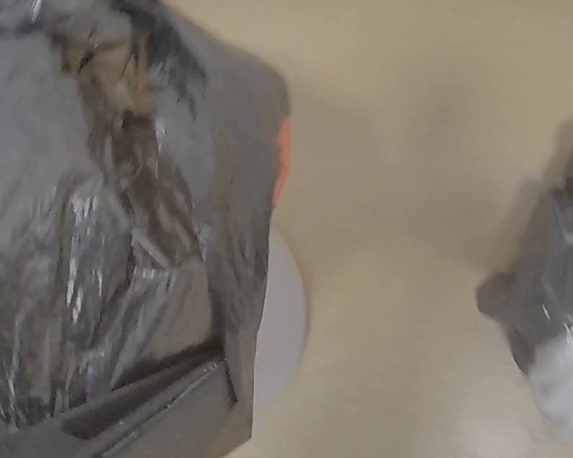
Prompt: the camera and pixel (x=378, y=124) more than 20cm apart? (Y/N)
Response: Y

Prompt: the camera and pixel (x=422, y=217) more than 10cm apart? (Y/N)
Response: Y

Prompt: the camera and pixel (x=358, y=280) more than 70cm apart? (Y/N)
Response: N

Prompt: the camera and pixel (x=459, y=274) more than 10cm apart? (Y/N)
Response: Y

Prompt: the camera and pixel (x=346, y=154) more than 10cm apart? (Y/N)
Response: Y

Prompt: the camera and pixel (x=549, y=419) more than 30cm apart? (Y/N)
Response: N

